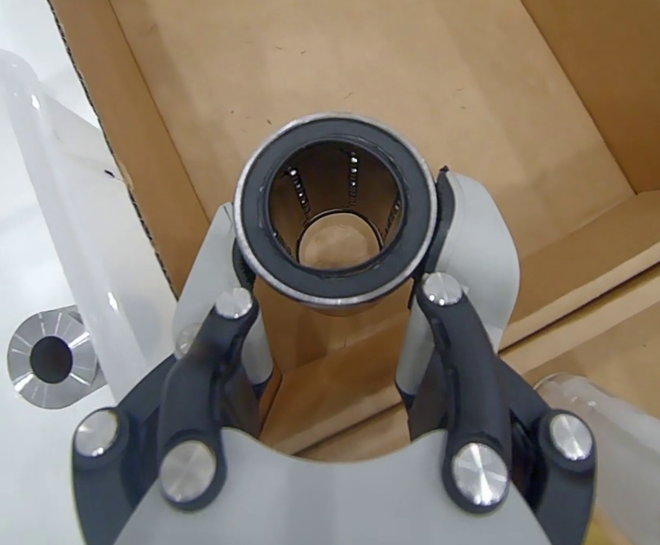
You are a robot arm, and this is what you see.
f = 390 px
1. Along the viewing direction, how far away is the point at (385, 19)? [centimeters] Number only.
18
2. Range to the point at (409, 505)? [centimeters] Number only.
6
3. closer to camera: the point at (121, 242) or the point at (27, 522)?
point at (121, 242)
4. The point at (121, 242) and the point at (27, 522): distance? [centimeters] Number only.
19
